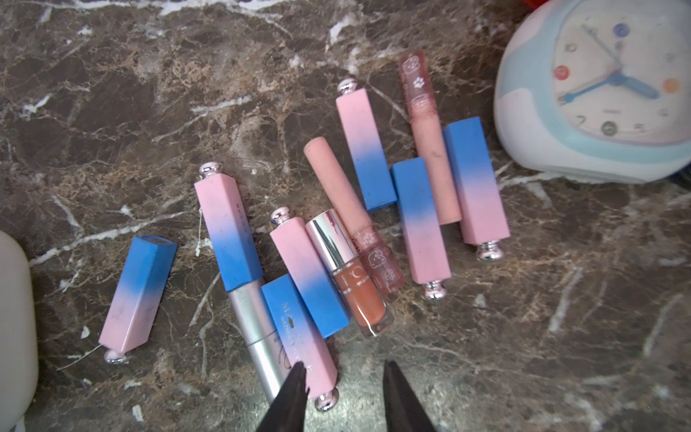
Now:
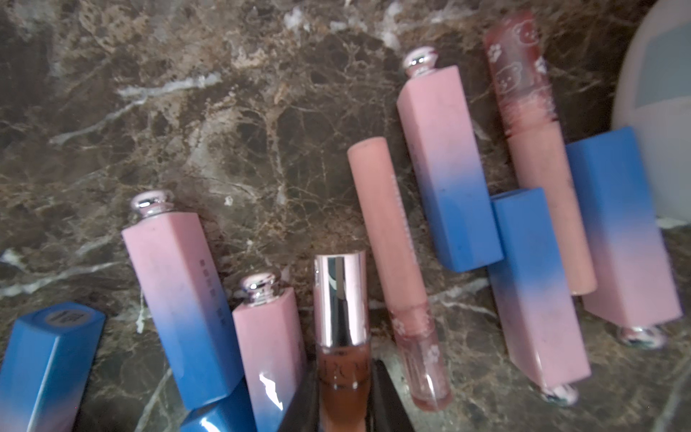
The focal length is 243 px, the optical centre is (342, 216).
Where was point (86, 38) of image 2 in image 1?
[175, 81]
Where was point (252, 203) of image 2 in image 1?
[268, 172]
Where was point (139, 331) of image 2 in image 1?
[197, 255]
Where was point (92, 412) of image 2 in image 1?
[166, 308]
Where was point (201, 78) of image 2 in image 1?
[239, 99]
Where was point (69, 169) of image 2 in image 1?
[161, 156]
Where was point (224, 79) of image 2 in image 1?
[253, 99]
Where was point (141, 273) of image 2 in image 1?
[203, 208]
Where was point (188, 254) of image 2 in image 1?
[230, 198]
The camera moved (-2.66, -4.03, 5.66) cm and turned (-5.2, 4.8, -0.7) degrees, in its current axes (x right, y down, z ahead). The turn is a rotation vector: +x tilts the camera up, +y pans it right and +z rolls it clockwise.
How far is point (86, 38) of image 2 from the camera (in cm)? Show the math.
In image 1: (175, 81)
Lens distortion: small, but non-square pixels can throw off triangulation
Estimated depth ≈ 11.0 cm
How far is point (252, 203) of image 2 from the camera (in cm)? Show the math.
In image 1: (268, 172)
Lens distortion: small
With the camera's turn undone = (268, 172) rotated by (5.2, -4.8, 0.7) degrees = (244, 146)
Shift in y = 146 − 203 = -57 px
Pixels from centre = 146 − 216 = -70 px
Depth = (focal length × move down − pixels from centre × move ahead) ÷ shift = (243 × (-4.03) − (-70) × 5.66) ÷ (-57) = (-979.29 − (-396.2)) ÷ (-57) = -583.09 ÷ (-57) = 10.2 cm
